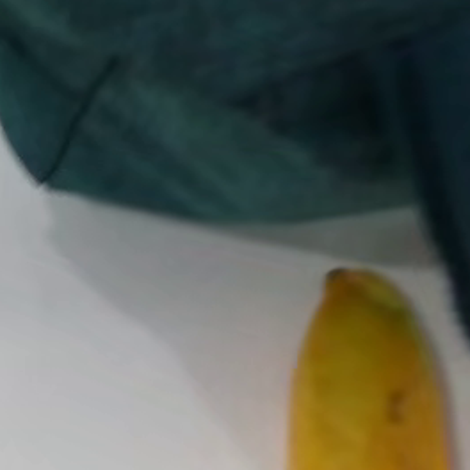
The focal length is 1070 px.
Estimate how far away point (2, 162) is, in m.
0.293
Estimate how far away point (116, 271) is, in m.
0.281
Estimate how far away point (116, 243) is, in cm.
28.4
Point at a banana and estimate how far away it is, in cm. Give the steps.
Location: (371, 460)
Endpoints: (292, 404), (444, 404)
Span in the image = 444 - 292 = 152 px
True span ≈ 3.6 cm
Distance = focal length · true span / span in the image = 1070 · 3.6 / 152 = 25.3 cm
